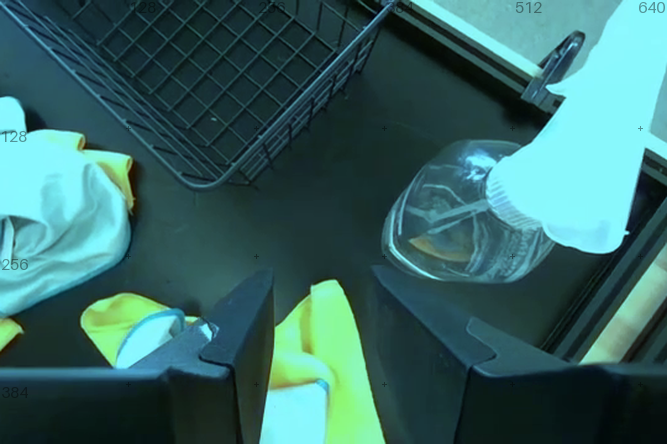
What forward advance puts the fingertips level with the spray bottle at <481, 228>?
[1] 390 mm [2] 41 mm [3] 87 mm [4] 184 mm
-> 3
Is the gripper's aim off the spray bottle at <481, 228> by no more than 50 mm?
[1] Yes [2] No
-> 2
